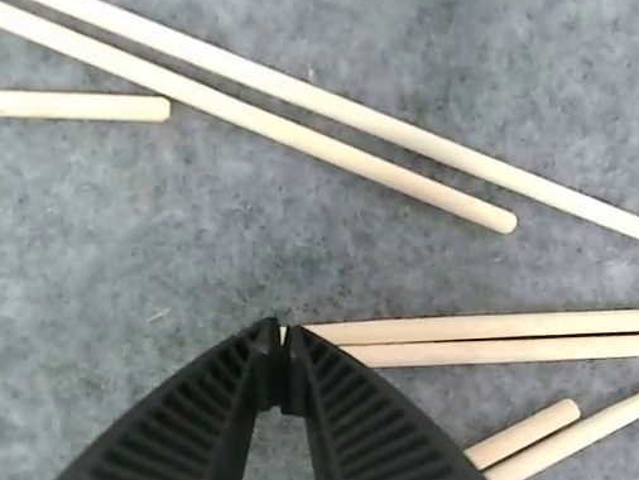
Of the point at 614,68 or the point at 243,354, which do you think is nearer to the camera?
the point at 243,354

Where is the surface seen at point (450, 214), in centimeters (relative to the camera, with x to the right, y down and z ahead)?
(3.3, -0.7, 14.5)

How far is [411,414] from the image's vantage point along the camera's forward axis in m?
0.10

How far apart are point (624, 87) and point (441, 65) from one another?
0.05 metres

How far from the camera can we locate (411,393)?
14.3 cm

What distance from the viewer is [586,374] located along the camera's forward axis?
150 millimetres

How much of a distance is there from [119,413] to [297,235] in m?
0.06

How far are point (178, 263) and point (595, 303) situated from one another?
107 millimetres

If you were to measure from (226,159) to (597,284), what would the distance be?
10.1 centimetres

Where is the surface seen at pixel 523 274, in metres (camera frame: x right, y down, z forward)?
(0.052, 0.009, 0.148)

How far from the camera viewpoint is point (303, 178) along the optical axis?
0.461ft

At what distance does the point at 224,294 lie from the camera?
0.448ft

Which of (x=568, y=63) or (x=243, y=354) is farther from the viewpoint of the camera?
(x=568, y=63)

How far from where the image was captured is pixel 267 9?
0.462 ft

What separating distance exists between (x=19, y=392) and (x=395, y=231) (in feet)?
0.31

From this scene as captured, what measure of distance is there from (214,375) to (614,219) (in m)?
0.11

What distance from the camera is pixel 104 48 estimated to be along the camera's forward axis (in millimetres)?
133

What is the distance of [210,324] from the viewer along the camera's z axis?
5.35 inches

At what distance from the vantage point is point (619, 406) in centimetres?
15.1

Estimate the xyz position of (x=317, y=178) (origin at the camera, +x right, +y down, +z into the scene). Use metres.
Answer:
(0.000, -0.015, 0.141)
